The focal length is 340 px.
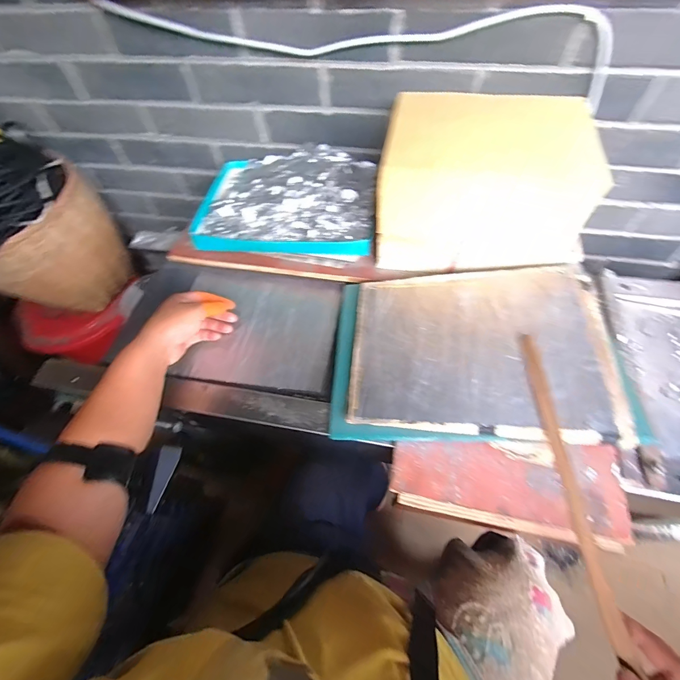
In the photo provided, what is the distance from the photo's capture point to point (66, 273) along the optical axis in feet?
2.592

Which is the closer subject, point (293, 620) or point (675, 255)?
point (293, 620)

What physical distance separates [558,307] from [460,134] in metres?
0.243

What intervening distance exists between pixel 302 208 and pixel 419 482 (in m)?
0.456

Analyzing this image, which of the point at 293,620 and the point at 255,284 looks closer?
the point at 293,620

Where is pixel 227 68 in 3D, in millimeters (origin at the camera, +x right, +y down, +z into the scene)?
(-181, -437, 548)

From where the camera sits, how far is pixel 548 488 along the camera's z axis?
0.354 m

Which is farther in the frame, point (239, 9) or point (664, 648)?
point (239, 9)

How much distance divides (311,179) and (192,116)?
31.7cm

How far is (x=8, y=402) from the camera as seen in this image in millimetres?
916

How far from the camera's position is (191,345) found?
0.499 metres

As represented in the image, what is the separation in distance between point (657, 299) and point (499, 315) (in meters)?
0.281

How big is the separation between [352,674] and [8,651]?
22.8 centimetres

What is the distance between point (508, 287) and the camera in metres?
0.439

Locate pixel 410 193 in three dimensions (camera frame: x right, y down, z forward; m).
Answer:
(0.088, -0.184, 0.429)

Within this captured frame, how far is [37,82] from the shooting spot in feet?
2.278

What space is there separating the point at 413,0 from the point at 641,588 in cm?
126.4

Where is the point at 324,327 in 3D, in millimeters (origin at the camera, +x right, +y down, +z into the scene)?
(-24, -19, 517)

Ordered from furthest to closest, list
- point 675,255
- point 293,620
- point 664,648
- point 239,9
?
point 675,255 > point 239,9 > point 293,620 > point 664,648

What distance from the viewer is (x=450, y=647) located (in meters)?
0.365

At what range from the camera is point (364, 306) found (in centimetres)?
47.9

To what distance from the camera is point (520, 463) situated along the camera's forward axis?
37.1 centimetres

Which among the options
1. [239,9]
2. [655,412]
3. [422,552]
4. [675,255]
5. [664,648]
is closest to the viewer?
[664,648]
